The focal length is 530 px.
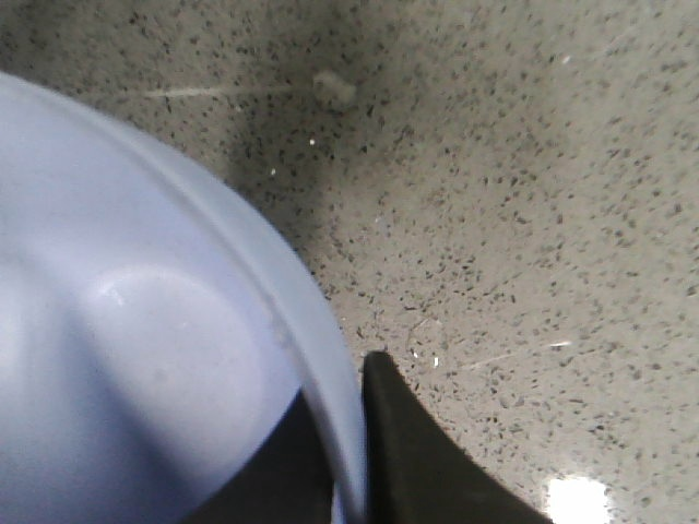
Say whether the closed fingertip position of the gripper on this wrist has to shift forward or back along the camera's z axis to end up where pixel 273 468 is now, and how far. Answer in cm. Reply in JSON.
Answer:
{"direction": "back", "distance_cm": 4.4}

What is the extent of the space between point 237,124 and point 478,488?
0.173m

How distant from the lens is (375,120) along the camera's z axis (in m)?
0.200

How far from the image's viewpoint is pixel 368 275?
20.2cm

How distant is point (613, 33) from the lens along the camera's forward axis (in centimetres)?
18.7

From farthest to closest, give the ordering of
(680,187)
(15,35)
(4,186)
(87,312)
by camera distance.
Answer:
(15,35) → (680,187) → (87,312) → (4,186)

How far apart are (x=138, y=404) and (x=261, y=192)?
0.092m

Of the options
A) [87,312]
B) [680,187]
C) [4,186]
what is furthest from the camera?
[680,187]

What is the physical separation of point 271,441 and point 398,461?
19 millimetres

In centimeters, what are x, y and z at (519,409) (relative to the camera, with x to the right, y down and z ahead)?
(6.0, 5.8, 19.5)

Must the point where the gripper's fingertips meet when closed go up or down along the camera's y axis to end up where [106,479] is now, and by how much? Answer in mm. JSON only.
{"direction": "down", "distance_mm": 29}

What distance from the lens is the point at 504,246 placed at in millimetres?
194

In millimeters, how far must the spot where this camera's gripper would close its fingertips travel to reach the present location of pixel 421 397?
90

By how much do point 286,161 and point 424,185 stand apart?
0.054m

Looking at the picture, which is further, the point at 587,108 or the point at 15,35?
the point at 15,35

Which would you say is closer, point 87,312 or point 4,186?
point 4,186

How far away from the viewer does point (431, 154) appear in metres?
0.197

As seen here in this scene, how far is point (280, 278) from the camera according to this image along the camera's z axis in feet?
0.289

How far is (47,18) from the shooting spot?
0.729 ft

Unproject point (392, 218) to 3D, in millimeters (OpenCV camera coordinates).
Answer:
(15, -12, 200)

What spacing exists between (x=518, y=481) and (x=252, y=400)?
11.3 centimetres

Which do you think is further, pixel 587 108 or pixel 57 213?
pixel 587 108

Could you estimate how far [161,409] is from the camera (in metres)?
0.144

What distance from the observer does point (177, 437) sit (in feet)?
0.470

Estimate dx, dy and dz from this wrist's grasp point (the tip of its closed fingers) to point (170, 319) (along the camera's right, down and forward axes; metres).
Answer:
(-0.049, -0.014, 0.023)

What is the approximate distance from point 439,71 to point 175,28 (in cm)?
10.6

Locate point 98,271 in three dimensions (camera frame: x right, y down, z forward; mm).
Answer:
(-66, 5, 139)
